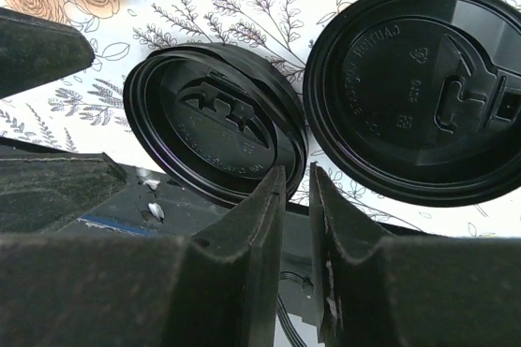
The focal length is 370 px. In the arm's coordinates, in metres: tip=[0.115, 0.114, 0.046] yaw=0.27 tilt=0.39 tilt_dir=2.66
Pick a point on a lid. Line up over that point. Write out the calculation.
Lid: pixel (436, 104)
Where the gripper would land: (310, 144)
Gap right in the picture ≈ 0.049 m
Gap up in the picture ≈ 0.024 m
Picture right, in the arm's axes = (cos(yaw), sin(yaw)) = (cos(0.27), sin(0.27)) = (0.964, 0.267)
Picture up, in the arm's axes = (-sin(yaw), cos(yaw)) = (-0.267, 0.964)
Move = gap right * picture right + gap up * picture up = 0.049 * (0.964, 0.267) + 0.024 * (-0.267, 0.964) = (0.041, 0.036) m
Target = tip + move = (0.115, 0.114) + (0.041, 0.036) = (0.156, 0.150) m
Distance to move = sqrt(0.041^2 + 0.036^2) = 0.055 m
Lined up to begin with (within 0.02 m)? 0.055 >= 0.02, so no
